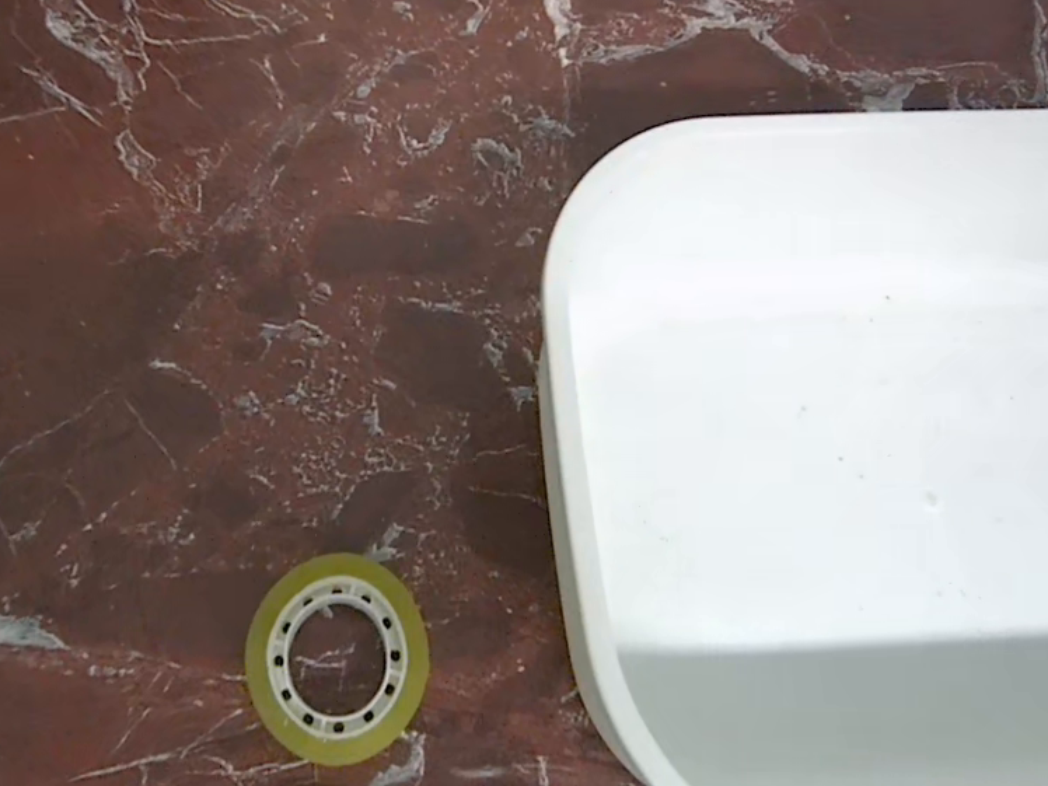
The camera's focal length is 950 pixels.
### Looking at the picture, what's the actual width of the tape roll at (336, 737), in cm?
4.6

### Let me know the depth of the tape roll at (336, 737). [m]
0.230

